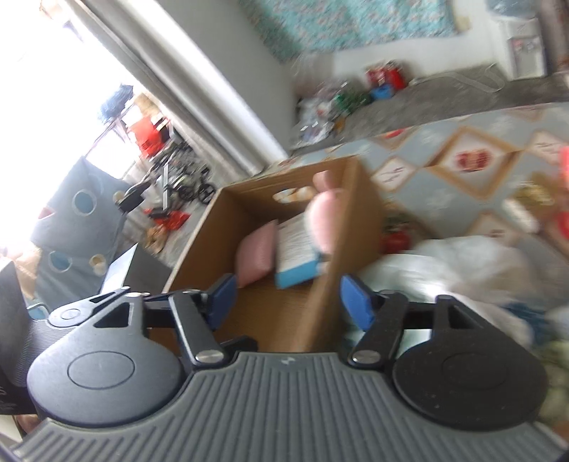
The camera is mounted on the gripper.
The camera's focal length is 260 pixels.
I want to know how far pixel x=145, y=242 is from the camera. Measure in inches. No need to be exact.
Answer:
85 inches
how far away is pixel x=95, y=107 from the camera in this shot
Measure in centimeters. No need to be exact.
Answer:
169 centimeters
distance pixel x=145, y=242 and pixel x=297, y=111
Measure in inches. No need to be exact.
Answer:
67 inches
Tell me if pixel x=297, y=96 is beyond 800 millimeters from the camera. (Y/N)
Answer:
Y
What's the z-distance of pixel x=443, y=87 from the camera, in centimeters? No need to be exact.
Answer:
125 centimeters
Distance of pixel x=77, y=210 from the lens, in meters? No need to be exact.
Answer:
1.75 meters
